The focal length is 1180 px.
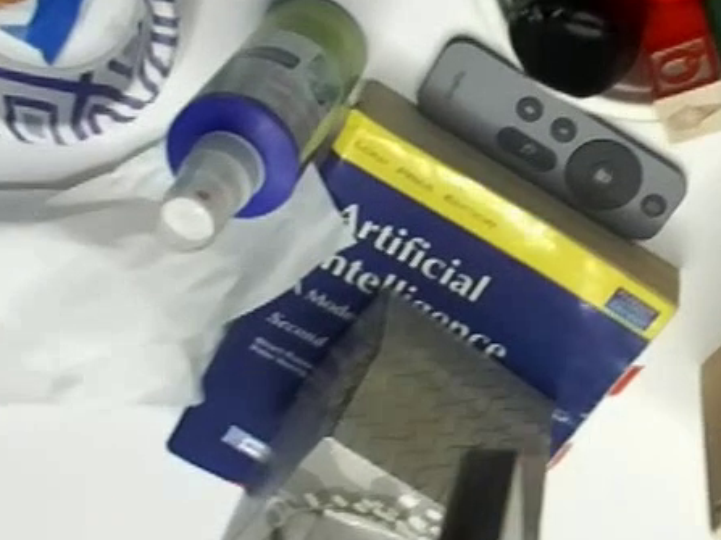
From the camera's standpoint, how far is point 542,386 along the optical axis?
2.003 ft

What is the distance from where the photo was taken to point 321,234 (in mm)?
583

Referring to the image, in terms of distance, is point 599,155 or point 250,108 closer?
point 250,108

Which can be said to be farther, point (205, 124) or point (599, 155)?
point (599, 155)

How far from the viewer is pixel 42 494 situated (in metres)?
0.778

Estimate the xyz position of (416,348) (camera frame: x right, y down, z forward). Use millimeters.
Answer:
(27, 38, 572)

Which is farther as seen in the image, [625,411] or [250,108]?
[625,411]

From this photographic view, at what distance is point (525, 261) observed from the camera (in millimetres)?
578

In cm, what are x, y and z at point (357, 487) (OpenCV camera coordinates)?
(-0.1, 9.1, 50.2)

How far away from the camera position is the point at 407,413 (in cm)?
53.2

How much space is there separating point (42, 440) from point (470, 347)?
0.292 metres

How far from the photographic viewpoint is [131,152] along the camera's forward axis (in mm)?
640

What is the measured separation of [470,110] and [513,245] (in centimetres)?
6.9

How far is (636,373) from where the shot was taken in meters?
0.626

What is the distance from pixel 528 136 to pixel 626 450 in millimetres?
207

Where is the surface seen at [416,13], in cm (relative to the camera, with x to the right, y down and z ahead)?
(2.8, -12.0, 57.5)

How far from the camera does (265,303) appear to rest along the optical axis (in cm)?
62.1

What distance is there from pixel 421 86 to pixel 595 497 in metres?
0.274

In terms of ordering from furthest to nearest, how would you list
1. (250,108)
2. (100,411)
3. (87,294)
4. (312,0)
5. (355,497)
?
(100,411)
(87,294)
(312,0)
(355,497)
(250,108)

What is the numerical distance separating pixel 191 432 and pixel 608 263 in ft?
0.824

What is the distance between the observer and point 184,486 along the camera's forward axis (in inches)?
29.66

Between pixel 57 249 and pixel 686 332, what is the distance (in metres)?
0.326

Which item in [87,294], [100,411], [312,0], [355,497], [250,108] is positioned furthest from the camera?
[100,411]
